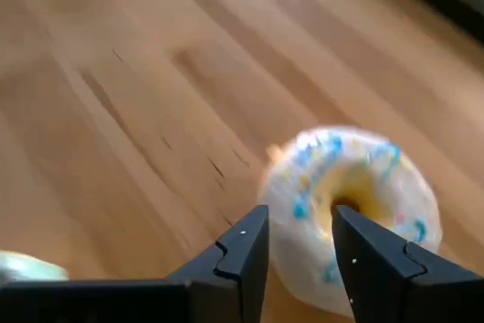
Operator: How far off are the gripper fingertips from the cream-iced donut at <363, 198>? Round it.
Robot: 4 cm
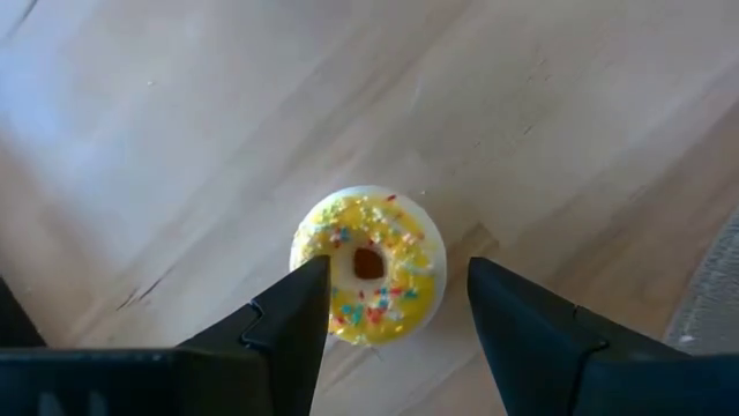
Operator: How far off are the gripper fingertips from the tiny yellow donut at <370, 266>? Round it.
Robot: 1 cm
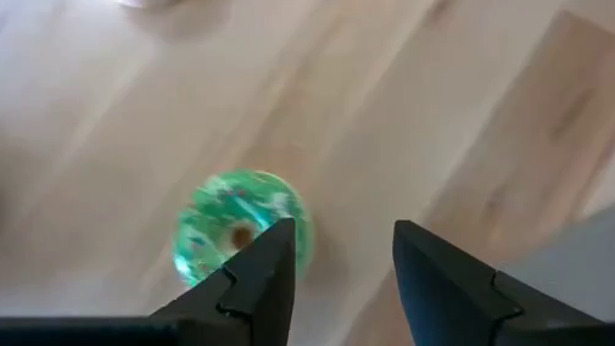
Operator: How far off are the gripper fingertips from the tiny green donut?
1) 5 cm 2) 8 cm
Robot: 1
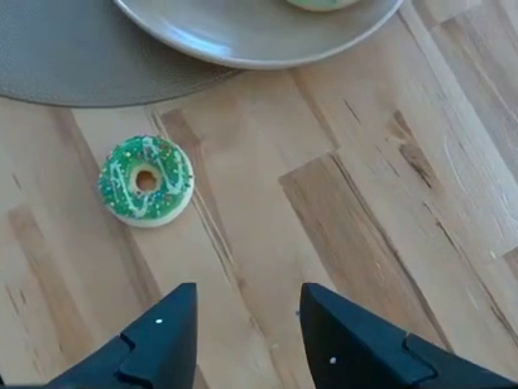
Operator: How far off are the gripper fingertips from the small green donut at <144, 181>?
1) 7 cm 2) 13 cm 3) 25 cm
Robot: 2
